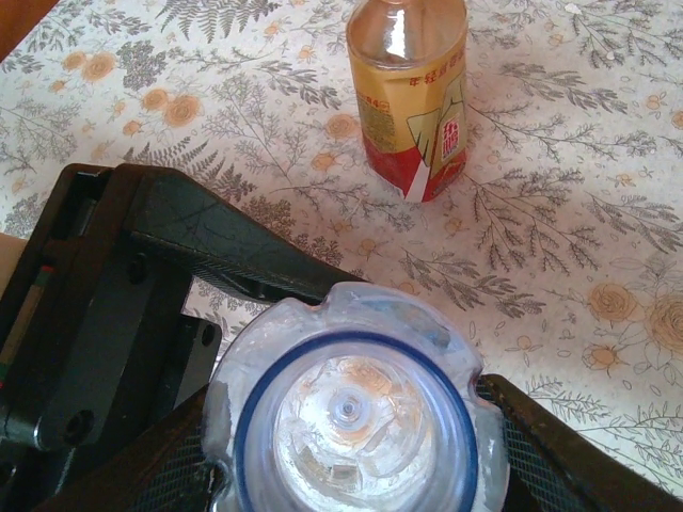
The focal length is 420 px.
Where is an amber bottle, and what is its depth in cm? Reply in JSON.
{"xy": [411, 101], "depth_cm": 23.0}
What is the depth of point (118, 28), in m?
0.499
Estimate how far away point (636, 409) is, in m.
0.255
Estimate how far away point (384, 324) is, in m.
0.084
